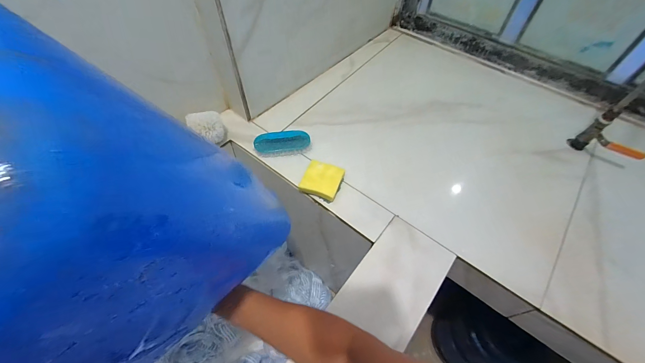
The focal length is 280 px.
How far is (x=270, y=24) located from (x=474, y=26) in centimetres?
59.3

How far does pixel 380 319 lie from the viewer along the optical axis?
0.459 m

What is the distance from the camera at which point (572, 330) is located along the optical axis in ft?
1.483

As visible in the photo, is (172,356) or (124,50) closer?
(124,50)

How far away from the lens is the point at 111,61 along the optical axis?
0.467 metres

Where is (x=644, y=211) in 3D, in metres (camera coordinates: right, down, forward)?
(0.682, 0.063, 0.602)

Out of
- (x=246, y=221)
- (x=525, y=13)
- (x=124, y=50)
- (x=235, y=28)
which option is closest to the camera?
(x=246, y=221)

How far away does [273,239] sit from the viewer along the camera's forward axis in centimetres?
41.0

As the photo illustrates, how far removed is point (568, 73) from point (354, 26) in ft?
1.866

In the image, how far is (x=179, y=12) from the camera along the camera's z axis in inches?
20.25

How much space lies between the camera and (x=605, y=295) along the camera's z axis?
481 mm

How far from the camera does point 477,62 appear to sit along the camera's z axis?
0.824 m

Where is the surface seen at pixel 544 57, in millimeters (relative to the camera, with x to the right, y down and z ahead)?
(581, -324, 746)

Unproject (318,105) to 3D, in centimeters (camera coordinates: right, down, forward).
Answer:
(-0.9, -19.2, 71.5)

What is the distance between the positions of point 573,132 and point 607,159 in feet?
0.297

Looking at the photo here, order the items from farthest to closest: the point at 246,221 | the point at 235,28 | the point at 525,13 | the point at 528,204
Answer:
the point at 525,13 → the point at 528,204 → the point at 235,28 → the point at 246,221

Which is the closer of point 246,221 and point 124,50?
point 246,221

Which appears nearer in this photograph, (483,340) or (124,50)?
(124,50)

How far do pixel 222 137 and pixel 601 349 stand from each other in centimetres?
76.8

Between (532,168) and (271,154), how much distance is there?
1.874 ft

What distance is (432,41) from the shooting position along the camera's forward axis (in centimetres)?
88.8

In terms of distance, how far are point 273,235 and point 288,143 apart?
0.276m

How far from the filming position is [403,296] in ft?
1.533
